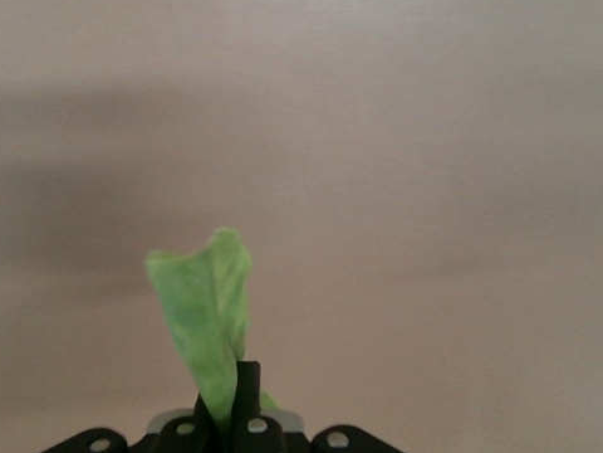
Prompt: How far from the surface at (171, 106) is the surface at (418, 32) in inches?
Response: 7.7 inches

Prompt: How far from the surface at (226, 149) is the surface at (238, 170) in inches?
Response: 0.8 inches

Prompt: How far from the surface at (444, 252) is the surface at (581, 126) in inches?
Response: 6.0 inches

